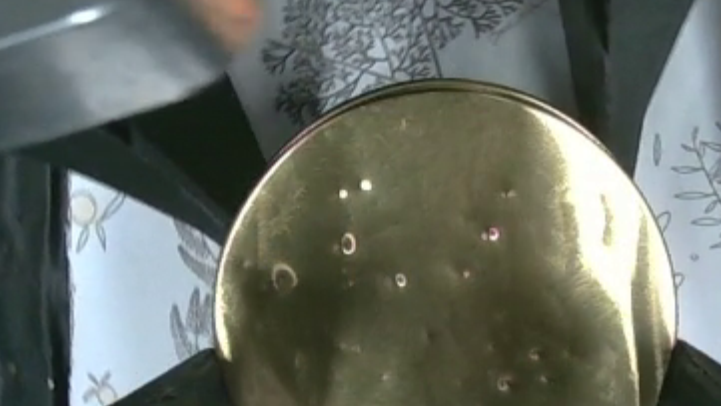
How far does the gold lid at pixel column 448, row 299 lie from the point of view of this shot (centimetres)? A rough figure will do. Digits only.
14
